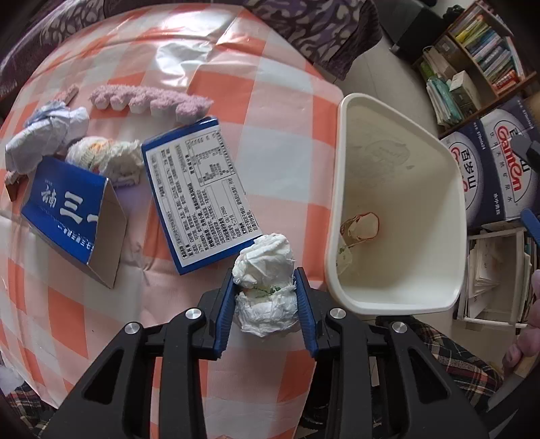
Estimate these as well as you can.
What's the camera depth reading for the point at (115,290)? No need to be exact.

12 cm.

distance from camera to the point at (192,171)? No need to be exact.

12 cm.

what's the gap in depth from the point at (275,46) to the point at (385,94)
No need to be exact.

35 cm.

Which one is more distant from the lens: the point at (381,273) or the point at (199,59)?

The point at (381,273).

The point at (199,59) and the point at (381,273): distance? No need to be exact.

43 cm.

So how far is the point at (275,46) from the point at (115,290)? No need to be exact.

31 cm.

